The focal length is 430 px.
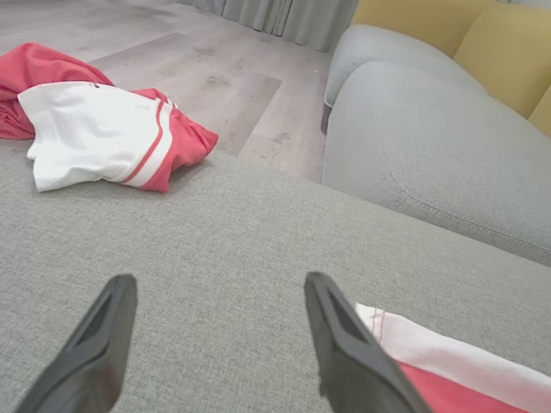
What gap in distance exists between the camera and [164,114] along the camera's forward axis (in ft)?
1.25

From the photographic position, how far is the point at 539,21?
186.2 centimetres

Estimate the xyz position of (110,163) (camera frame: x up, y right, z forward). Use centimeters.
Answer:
(3.2, -12.0, 30.3)

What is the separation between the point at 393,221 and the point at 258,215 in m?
0.16

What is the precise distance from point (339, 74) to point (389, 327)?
1669 millimetres

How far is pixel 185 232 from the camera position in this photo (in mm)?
293

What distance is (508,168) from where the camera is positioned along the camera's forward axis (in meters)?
0.77

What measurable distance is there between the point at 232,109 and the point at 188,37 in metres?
1.11

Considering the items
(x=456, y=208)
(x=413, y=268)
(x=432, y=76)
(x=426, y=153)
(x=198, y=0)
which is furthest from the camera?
(x=198, y=0)

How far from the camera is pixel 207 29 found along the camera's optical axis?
2971 millimetres

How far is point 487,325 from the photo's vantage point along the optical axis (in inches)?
12.17

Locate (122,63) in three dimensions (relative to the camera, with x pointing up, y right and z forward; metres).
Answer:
(0.616, -0.655, 1.816)

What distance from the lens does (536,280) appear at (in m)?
0.41

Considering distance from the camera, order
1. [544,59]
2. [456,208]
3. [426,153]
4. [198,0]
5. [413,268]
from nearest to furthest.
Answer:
[413,268] → [456,208] → [426,153] → [544,59] → [198,0]

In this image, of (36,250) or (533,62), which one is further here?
(533,62)

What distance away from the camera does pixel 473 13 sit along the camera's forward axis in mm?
2602

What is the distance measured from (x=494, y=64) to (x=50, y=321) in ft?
7.33

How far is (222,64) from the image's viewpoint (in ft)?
7.58

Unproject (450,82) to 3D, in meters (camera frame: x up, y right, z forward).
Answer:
(0.392, 0.550, 1.477)

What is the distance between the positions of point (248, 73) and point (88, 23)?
88.4 centimetres

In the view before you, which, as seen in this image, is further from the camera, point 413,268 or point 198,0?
point 198,0

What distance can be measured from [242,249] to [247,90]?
182.6 cm
